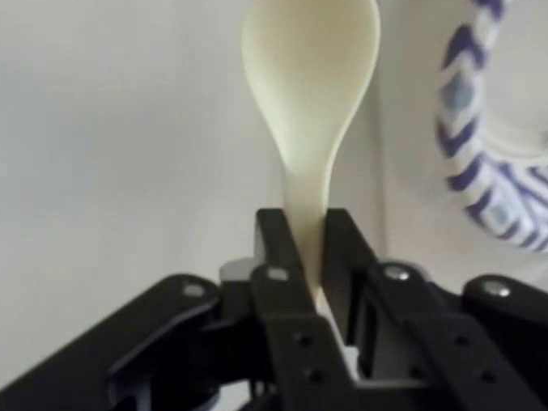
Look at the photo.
Give me the range from the camera to the spot at 245,246.
The depth is 23.3 centimetres.
Please determine whether the spot at 100,218 is closer to the camera than the spot at 345,80.
No
How much greater is the camera distance to the spot at 536,277 than to the spot at 61,125?
Around 11.9 centimetres, I think.
